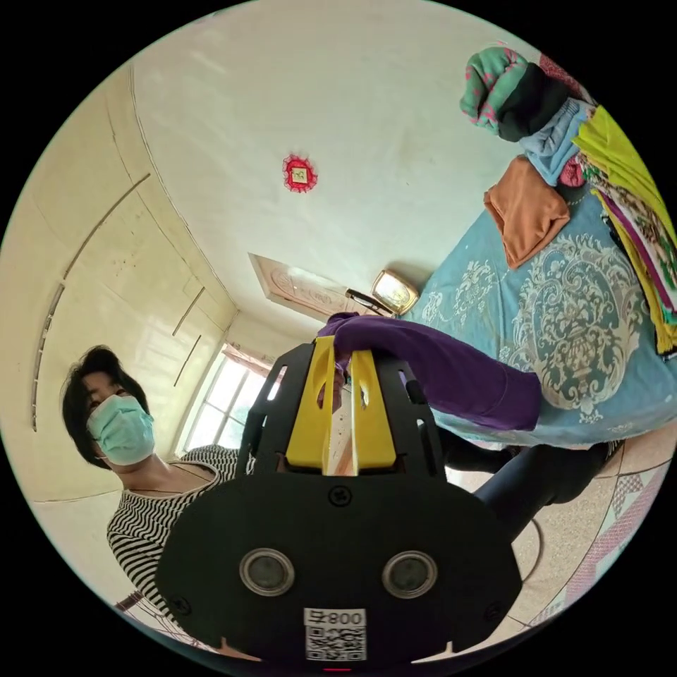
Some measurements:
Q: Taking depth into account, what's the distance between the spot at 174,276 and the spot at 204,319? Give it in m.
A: 1.21
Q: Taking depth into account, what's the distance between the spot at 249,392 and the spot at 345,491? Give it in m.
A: 4.51
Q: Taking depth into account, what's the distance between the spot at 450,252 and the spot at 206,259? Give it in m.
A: 3.40
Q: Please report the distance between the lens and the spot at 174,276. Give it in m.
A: 2.16
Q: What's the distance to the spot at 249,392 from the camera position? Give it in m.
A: 3.96
